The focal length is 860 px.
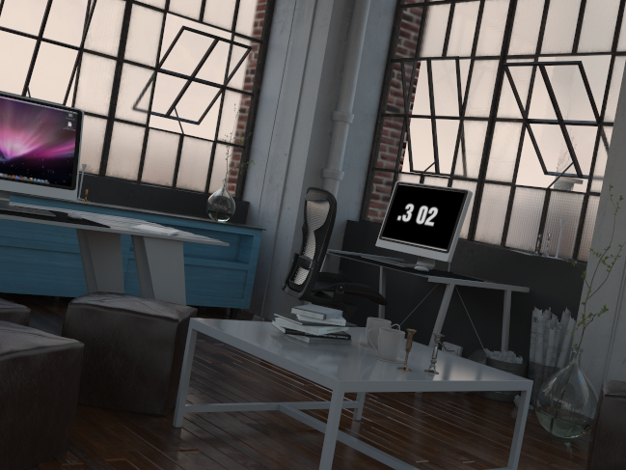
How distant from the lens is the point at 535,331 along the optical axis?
17.1 ft

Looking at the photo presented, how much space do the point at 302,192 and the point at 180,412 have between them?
3.47 metres

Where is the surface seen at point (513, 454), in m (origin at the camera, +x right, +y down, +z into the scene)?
(0.79, 0.86, 3.30)

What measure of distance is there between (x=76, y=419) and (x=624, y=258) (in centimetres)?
311

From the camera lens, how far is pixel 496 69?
20.2 feet

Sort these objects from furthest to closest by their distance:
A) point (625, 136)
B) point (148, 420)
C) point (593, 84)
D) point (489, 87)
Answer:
point (593, 84) → point (489, 87) → point (625, 136) → point (148, 420)

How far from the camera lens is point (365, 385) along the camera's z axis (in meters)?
2.76

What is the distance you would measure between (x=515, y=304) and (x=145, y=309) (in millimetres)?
2827

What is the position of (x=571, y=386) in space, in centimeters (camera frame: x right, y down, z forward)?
(131, 77, 426)

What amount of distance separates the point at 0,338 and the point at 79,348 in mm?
276

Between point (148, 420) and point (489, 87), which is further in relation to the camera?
point (489, 87)

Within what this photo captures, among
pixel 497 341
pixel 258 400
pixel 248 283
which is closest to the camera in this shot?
pixel 258 400

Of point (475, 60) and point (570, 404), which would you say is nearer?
point (570, 404)

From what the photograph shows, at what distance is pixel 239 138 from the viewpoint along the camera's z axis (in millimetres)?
7343

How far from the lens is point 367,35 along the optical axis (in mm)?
6927

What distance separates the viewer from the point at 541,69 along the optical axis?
5.46 metres

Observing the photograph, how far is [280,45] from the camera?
7204 millimetres

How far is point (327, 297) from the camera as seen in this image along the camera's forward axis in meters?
5.19

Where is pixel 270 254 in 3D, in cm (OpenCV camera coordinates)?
(-34, 16, 698)

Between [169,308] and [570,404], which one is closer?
[169,308]

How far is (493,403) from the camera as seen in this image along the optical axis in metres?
4.97

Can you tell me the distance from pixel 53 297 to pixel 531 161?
32.0 metres

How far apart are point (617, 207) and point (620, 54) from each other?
1407mm
